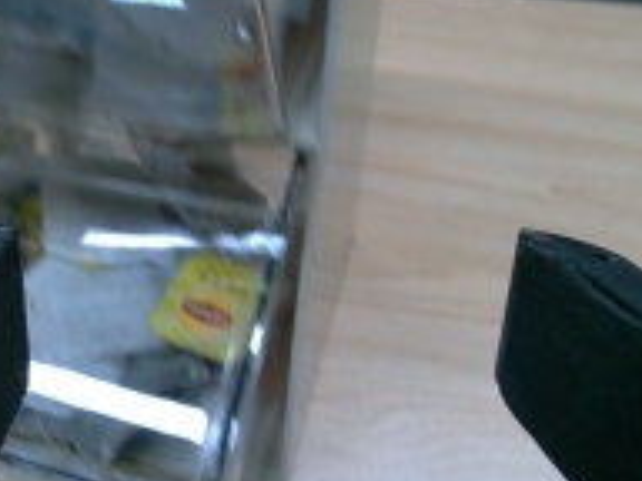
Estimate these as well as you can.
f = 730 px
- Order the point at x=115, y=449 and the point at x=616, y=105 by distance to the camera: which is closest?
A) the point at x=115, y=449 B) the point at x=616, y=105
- A
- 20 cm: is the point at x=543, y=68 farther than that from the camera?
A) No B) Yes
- B
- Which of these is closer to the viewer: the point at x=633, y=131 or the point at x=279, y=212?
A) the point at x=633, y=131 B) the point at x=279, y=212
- B
